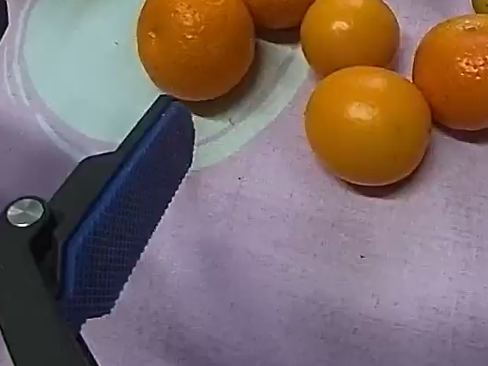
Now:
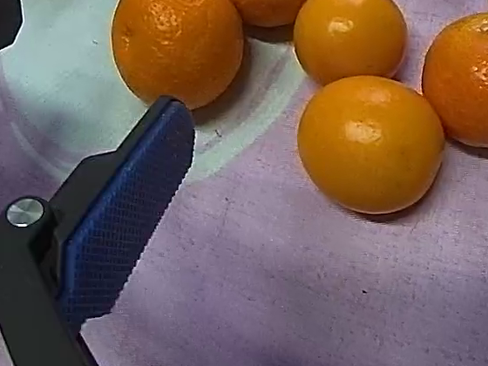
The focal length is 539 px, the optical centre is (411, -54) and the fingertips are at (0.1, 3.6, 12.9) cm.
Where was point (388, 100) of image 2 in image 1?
[384, 86]
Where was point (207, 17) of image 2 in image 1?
[227, 16]
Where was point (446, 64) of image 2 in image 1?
[433, 56]
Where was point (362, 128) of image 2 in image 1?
[362, 108]
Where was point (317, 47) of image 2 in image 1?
[321, 44]
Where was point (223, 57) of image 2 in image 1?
[238, 53]
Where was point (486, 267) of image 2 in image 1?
[471, 235]
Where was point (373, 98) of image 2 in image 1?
[371, 84]
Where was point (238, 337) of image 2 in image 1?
[250, 299]
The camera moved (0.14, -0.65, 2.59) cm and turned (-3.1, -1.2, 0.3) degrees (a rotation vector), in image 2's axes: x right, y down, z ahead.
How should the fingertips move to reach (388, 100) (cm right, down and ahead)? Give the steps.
Match in image 1: (384, 86)
Lens distortion: small
Without the rotation = (384, 86) rotated by (3.1, 1.2, -0.3) degrees = (396, 55)
Disparity in y = 55 - 100 = -45 px
Pixels from centre = 55 - (-54) = 109 px
Depth = (focal length * move down - pixels from centre * move ahead) / disparity = (539 * (-0.65) - 109 * 2.59) / (-45) = (-350.35 - 282.31) / (-45) = -632.66 / (-45) = 14.1 cm
Right of the camera = (x - centre x) * depth / focal length = (388 - 411) * 14.1 / 539 = -0.6 cm
Down from the camera = (y - centre y) * depth / focal length = (100 - (-54)) * 14.1 / 539 = 4.0 cm
Offset = (right, down, depth) - fingertips = (-0.6, 4.0, 14.1) - (0.1, 3.6, 12.9) = (-0.7, 0.4, 1.2) cm
Between the fingers? maybe
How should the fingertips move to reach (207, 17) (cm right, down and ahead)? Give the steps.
Match in image 1: (227, 16)
Lens distortion: large, but it mostly cancels out here
Without the rotation = (227, 16) rotated by (3.1, 1.2, -0.3) degrees = (241, -13)
Disparity in x = 241 - 207 = 34 px
Pixels from centre = 241 - 411 = -170 px
Depth = (focal length * move right - pixels from centre * move ahead) / disparity = (539 * 0.14 - (-170) * 2.59) / 34 = (75.46 - (-440.3)) / 34 = 515.76 / 34 = 15.2 cm
Right of the camera ≈ -6.1 cm
Down from the camera ≈ 2.1 cm
Offset = (right, down, depth) - fingertips = (-6.1, 2.1, 15.2) - (0.1, 3.6, 12.9) = (-6.2, -1.5, 2.3) cm
Between the fingers? no
